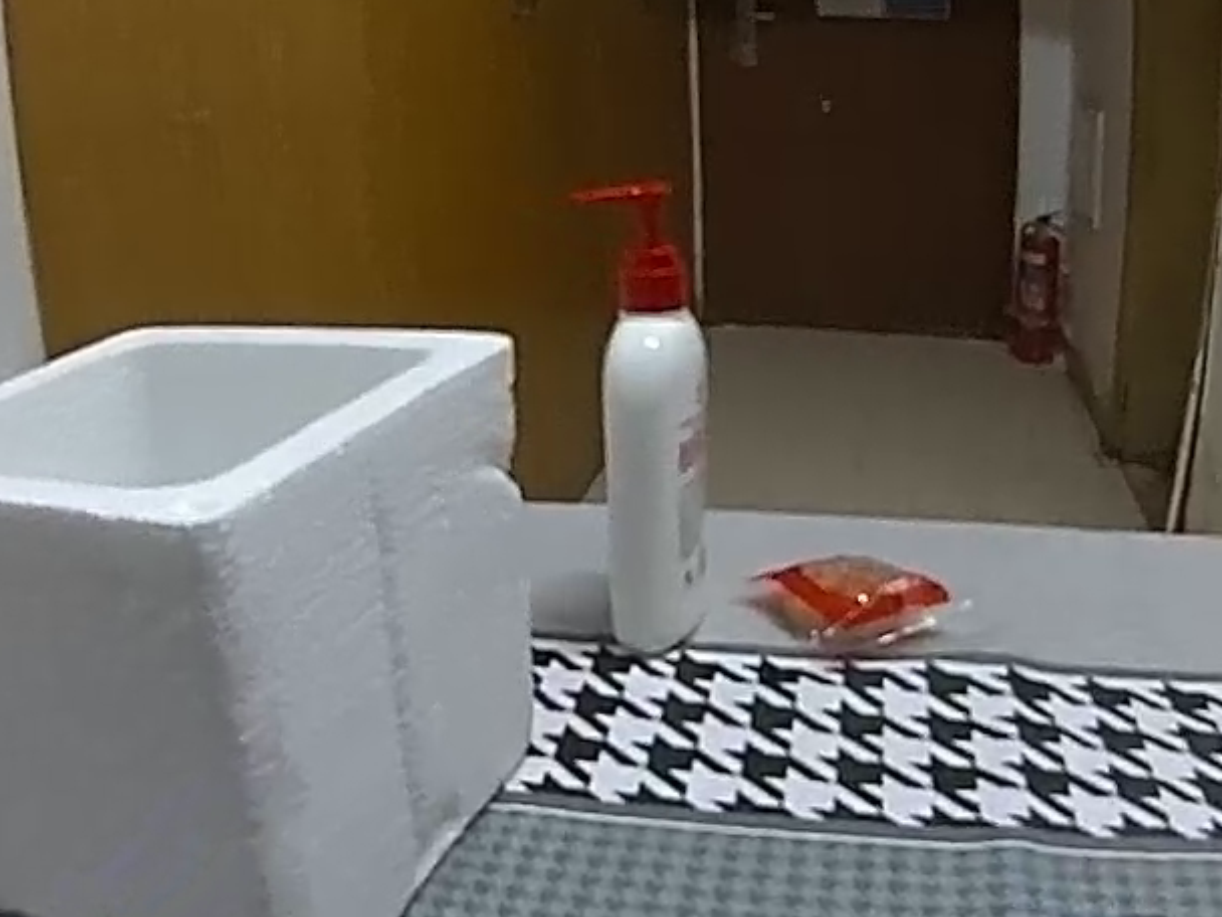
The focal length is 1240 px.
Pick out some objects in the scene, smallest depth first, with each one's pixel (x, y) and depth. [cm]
1. white pump bottle: [654, 373], 49.4 cm
2. red snack packet: [839, 602], 53.5 cm
3. red fire extinguisher: [1036, 308], 359.4 cm

